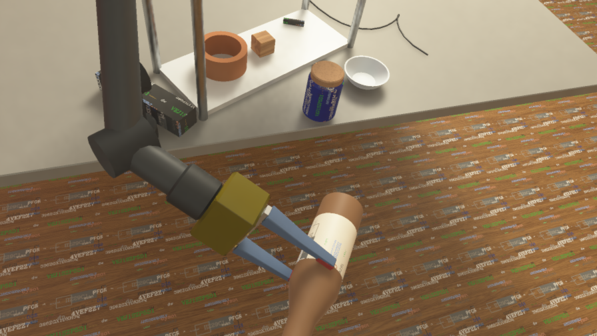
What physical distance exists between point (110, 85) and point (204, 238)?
0.651 ft

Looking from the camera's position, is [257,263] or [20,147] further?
[20,147]

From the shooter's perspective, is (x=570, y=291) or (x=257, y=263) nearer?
(x=257, y=263)

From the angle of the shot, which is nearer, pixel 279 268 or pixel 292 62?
pixel 279 268

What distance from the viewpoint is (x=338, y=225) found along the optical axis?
0.55 meters

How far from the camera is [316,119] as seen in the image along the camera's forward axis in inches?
33.67

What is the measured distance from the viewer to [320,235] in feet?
1.77

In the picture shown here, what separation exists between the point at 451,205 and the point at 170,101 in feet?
4.45

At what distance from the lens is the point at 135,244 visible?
1.52 m

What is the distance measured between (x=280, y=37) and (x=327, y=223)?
1.919 feet

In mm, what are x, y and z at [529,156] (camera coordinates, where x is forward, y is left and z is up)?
(2039, -1075, 54)

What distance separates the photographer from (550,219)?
182.4 cm

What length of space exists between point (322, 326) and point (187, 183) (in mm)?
1089

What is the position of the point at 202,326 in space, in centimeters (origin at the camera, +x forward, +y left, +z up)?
(137.7, 30.1, -49.8)

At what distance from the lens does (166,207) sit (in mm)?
1622

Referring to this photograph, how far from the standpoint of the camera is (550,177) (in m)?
1.97

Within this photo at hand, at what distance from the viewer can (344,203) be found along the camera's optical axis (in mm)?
580

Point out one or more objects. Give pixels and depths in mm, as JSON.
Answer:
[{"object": "jar", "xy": [323, 91], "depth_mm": 798}, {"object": "bowl", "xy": [366, 72], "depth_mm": 976}, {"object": "cube", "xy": [262, 43], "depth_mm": 921}]
